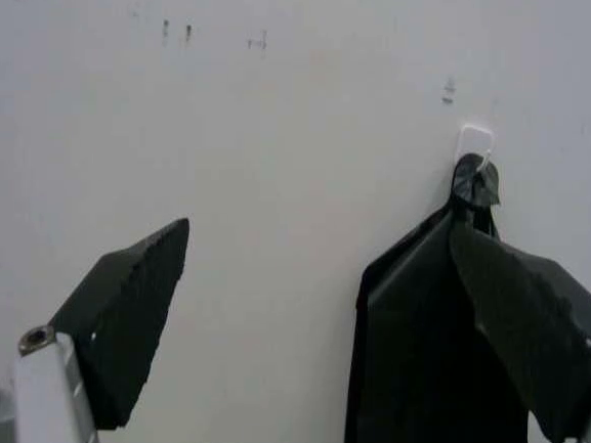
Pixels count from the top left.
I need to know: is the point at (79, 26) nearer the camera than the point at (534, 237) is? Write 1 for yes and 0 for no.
1
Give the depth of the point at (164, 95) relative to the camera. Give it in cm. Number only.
46.1
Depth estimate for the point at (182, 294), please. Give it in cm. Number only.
49.0
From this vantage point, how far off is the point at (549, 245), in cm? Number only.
52.5
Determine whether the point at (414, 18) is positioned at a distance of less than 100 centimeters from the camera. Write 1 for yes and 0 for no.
1
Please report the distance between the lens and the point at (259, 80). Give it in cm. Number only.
47.0
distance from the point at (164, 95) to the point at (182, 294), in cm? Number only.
21.5
